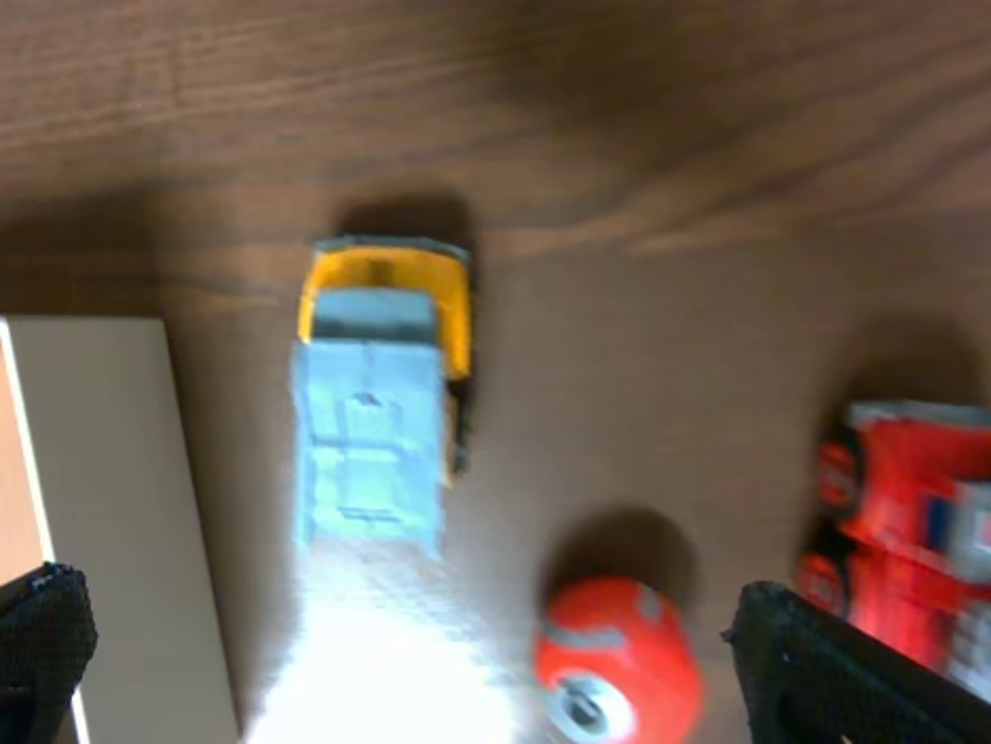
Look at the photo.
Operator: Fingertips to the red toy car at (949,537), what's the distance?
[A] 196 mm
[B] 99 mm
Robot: [A] 196 mm
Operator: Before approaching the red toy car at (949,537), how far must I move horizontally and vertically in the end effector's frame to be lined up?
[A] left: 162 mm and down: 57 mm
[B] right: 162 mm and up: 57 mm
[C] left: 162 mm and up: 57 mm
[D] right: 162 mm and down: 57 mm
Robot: [D] right: 162 mm and down: 57 mm
